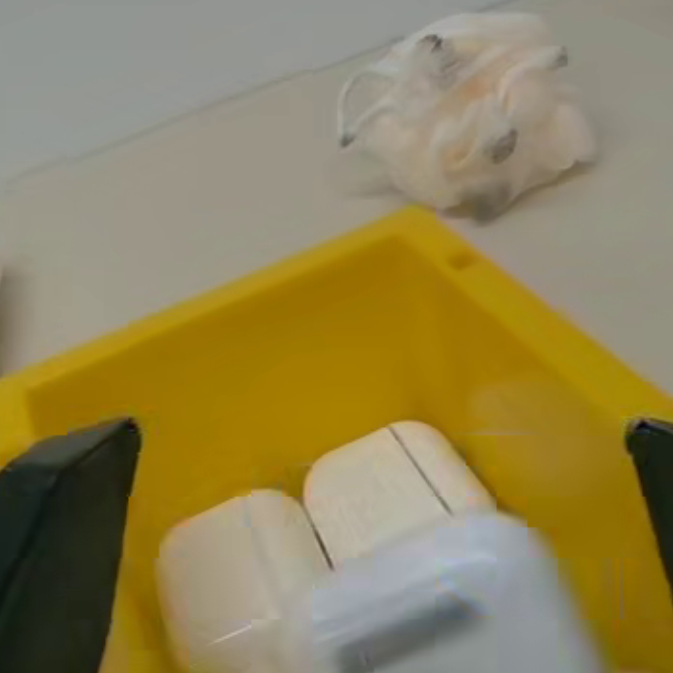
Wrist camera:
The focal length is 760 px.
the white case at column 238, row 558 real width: 4.1 cm
